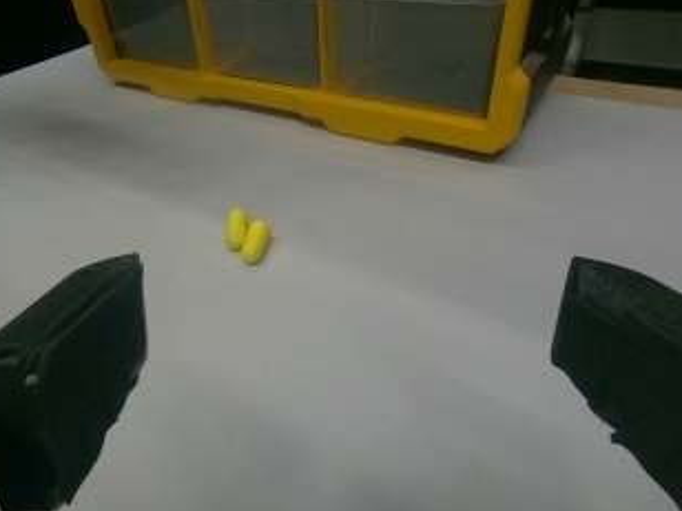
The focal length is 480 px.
How far off is the point at <605, 394> from whoever took this picture?
[A] 368 mm [B] 175 mm [C] 83 mm
Answer:
[C]
How much farther than the point at <603, 324> is the point at <432, 63> from the camera?
[A] 220 mm [B] 477 mm
Answer:
[A]
More than 280 mm between the camera and the point at <315, 343>?
[A] Yes [B] No
Answer:
[B]
depth check: the point at <401, 63> beyond the point at <9, 246>?
[A] No [B] Yes
Answer:
[B]
Could you tell me how far apart the point at <510, 355> and the point at <401, 63> really are?
[A] 201 mm [B] 143 mm
Answer:
[A]
